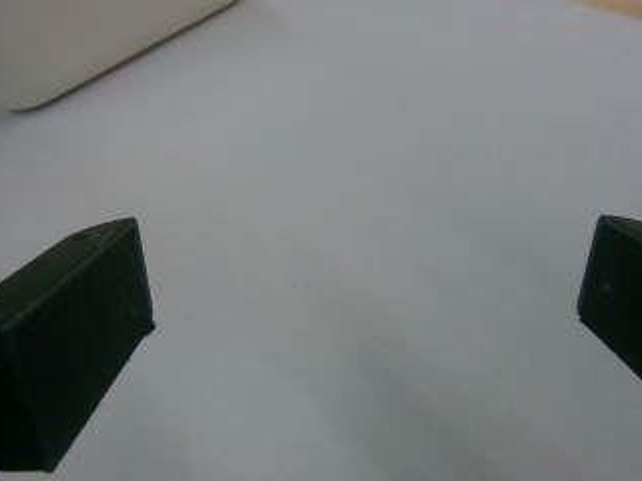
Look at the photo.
How far off is the bin at x=49, y=47 from whoever took this picture?
A) 6.2 inches
B) 11.7 inches
B
what is distance of pixel x=576, y=461 to the camera
A) 3.7 inches
B) 5.6 inches
C) 12.8 inches
D) 8.5 inches
B
How far off is pixel x=65, y=361 from whoever took this picture?
A) 1.3 inches
B) 2.6 inches
B
Pixel x=576, y=461 and the bin at x=49, y=47: distance?
A) 8.0 inches
B) 2.4 inches
C) 4.4 inches
D) 14.7 inches
D
